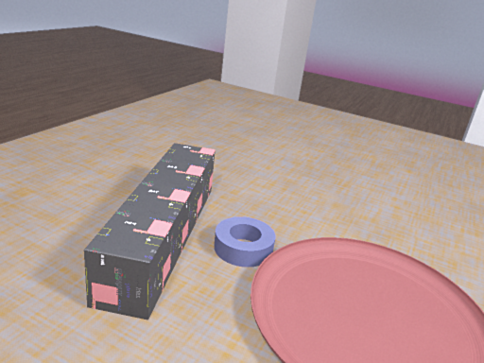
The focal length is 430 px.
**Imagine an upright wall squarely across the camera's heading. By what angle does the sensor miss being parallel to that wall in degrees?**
roughly 27°

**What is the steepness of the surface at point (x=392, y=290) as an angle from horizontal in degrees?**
roughly 0°

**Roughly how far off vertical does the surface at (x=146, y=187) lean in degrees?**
roughly 90°

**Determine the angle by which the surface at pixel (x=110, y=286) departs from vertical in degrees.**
roughly 0°

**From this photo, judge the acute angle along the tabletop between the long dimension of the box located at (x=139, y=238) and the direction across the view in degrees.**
roughly 81°

